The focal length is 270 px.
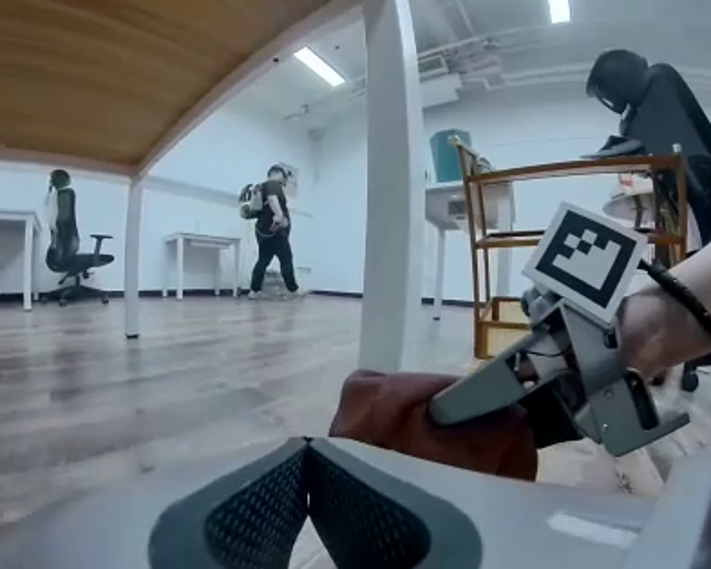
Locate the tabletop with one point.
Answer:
(89,13)

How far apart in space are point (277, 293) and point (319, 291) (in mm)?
1130

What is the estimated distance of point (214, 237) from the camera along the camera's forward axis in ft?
9.120

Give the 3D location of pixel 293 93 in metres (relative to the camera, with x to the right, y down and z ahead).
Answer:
(-0.830, -2.954, 3.676)

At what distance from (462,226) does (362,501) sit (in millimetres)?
1765

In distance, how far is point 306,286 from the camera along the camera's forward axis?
4764mm

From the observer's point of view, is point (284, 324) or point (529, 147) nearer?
point (284, 324)

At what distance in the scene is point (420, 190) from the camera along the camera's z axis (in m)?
0.294

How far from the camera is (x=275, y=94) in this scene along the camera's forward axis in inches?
138.69

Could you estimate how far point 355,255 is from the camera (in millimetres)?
4392

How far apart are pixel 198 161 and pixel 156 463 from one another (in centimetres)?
370.7

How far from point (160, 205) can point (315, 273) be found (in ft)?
9.086

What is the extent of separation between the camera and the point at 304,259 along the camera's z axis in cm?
473.1

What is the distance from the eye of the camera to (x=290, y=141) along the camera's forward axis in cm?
430.8

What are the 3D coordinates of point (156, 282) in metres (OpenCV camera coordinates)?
(-2.312, -0.056, 2.679)

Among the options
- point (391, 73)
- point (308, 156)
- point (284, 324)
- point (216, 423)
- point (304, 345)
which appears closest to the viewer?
point (391, 73)

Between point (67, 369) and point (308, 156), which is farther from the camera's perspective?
point (308, 156)

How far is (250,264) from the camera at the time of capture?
12.610ft
